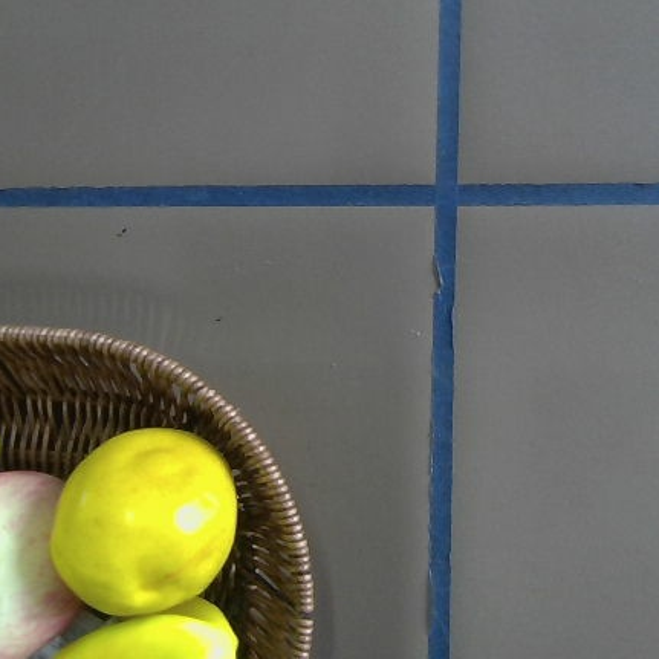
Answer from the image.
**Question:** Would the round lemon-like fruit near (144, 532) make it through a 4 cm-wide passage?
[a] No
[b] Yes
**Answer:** a

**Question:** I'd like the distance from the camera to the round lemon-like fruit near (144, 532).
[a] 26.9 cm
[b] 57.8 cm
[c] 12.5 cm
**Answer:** a

